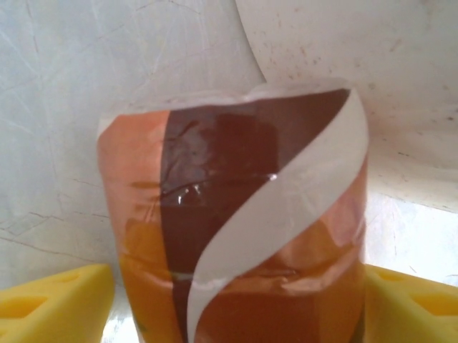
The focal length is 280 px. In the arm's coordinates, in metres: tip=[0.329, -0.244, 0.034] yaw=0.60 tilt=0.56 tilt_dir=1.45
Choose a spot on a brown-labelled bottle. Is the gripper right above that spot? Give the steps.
Brown-labelled bottle: pixel (237, 228)
Where the gripper would land: (212, 264)
Gap right in the picture ≈ -0.017 m (as if seen from straight overhead; perspective puts the point's pixel right of the landing spot)
Gap up in the picture ≈ 0.028 m
Picture right, in the arm's axes = (cos(yaw), sin(yaw)) = (cos(0.60), sin(0.60)) = (0.825, 0.565)
Picture up, in the arm's axes = (-sin(yaw), cos(yaw)) = (-0.565, 0.825)
Move = gap right * picture right + gap up * picture up = -0.017 * (0.825, 0.565) + 0.028 * (-0.565, 0.825) = (-0.030, 0.013) m
Target = tip + move = (0.329, -0.244) + (-0.030, 0.013) = (0.299, -0.231) m
Distance to move = sqrt((-0.030)^2 + 0.013^2) = 0.033 m
Lined up (within 0.02 m)? 0.033 >= 0.02, so no
